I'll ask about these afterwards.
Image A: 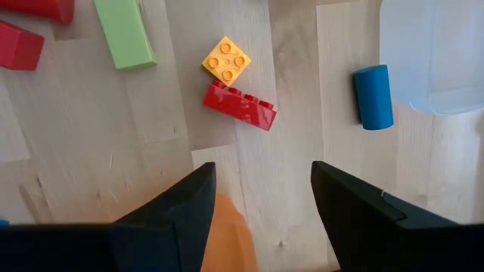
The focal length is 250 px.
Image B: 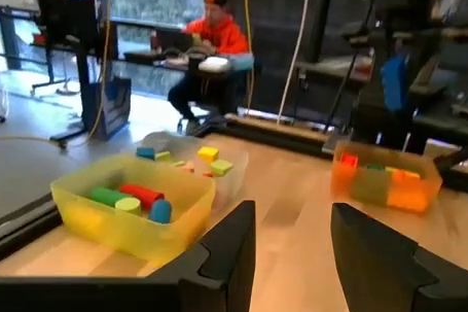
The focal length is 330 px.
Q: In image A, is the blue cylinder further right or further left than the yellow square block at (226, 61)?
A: Right
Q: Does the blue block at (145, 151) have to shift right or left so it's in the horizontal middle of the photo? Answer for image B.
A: Right
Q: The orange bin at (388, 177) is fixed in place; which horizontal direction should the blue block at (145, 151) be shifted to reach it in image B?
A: Right
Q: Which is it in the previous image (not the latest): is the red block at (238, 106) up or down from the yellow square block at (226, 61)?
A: Down
